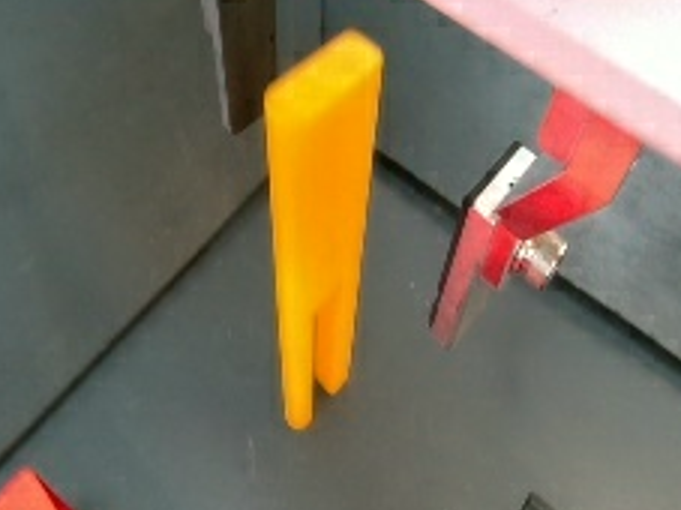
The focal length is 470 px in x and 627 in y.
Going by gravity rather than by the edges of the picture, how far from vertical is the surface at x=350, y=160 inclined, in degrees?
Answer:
1
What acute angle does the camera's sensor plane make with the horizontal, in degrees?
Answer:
41
